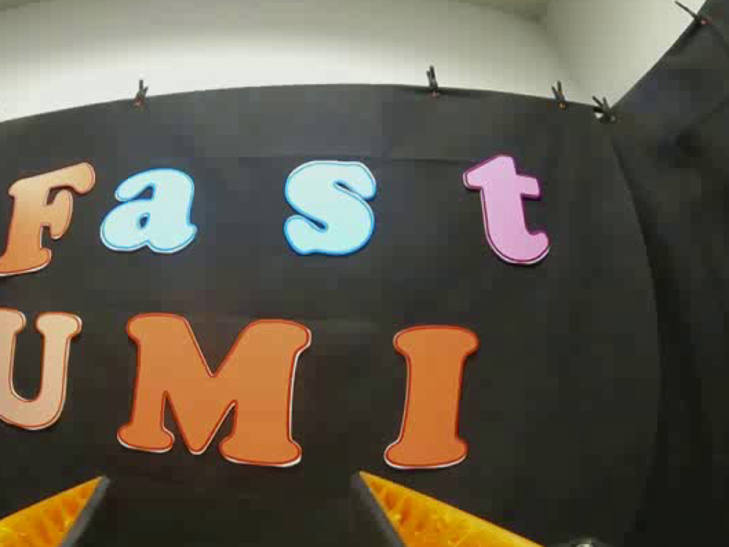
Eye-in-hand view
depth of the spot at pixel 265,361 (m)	0.83
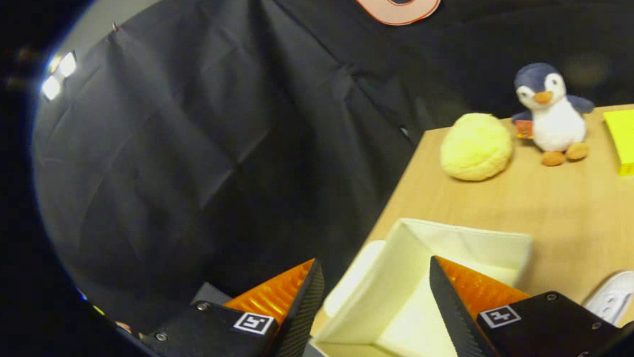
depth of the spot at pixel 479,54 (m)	0.47
